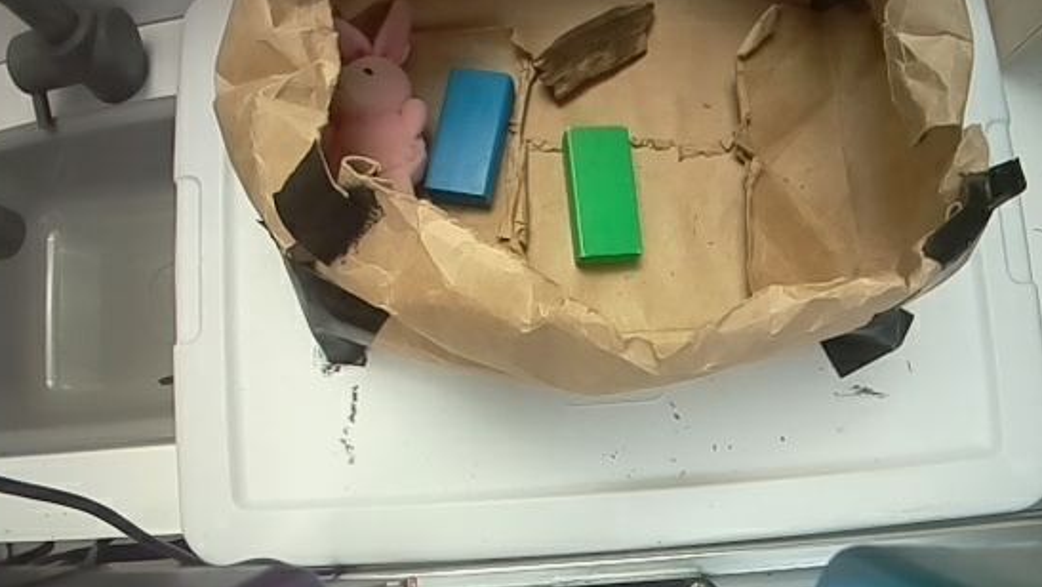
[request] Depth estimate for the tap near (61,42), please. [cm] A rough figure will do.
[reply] About 28 centimeters from the camera.
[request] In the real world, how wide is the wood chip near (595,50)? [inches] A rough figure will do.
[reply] roughly 1 inch
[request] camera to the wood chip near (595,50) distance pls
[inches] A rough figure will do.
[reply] The wood chip near (595,50) sits about 12 inches away.
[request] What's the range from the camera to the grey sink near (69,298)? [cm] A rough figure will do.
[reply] Looks like 32 centimeters.
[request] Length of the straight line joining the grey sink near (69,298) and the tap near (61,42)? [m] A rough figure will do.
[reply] About 0.13 meters, straight-line.
